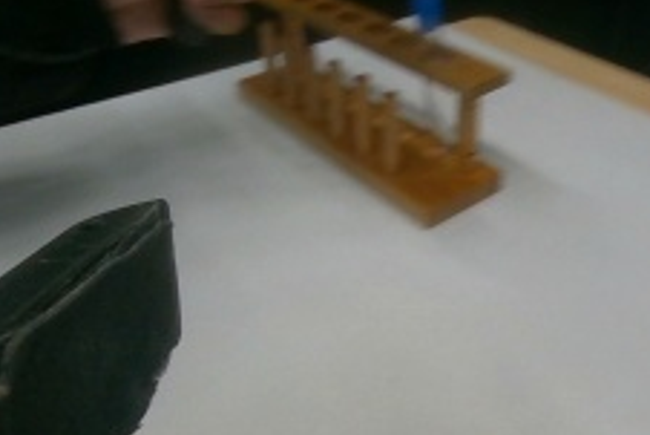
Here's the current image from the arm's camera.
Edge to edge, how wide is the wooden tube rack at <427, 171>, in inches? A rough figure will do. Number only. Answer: 4
